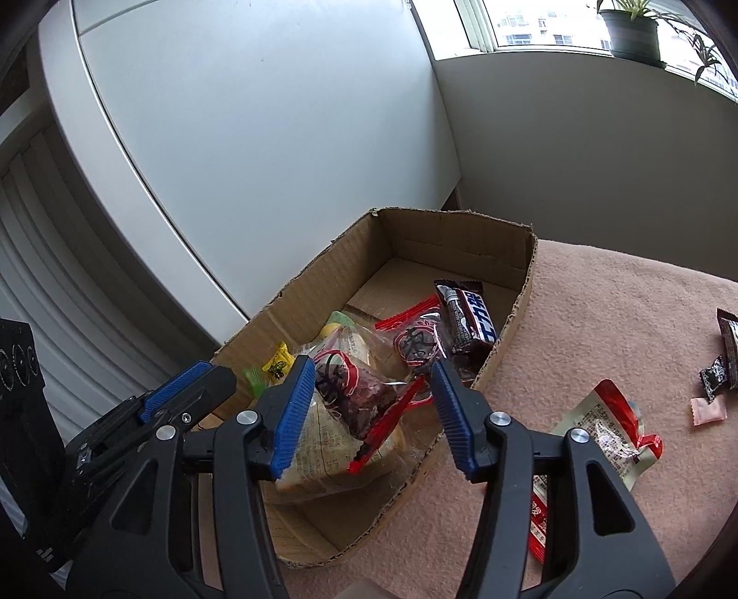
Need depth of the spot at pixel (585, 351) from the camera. Estimated at 156 millimeters.
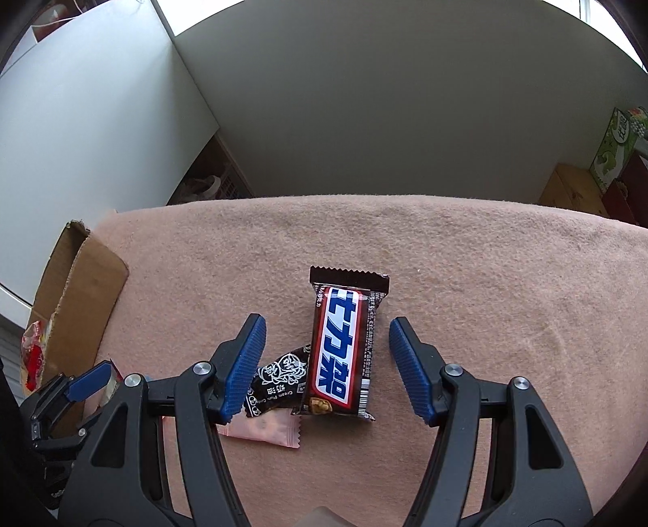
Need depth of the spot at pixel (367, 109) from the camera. Estimated at 484 millimeters.
